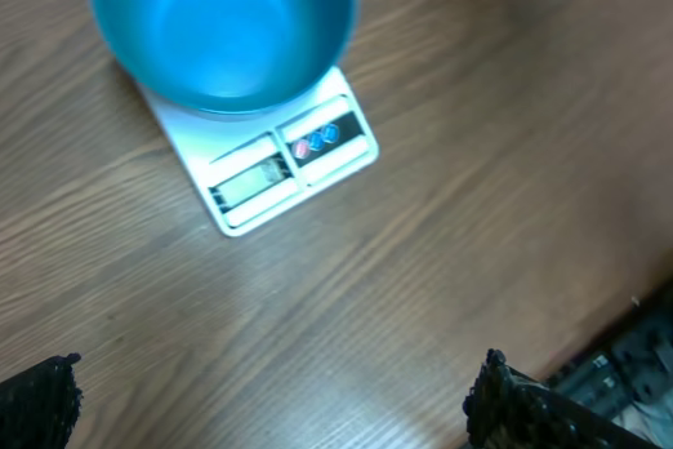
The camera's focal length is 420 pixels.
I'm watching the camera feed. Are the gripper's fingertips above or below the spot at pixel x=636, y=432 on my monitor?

Above.

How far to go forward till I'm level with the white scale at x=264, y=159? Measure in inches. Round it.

Approx. 10 in.

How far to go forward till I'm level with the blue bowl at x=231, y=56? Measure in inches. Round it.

Approx. 11 in.

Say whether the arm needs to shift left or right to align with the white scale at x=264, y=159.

Left.

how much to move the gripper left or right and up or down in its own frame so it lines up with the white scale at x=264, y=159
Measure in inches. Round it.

1 in to the left; 1 in down.

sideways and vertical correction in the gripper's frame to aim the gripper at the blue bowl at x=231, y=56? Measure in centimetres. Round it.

4 cm to the left; 5 cm up.

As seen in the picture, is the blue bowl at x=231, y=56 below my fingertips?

No.

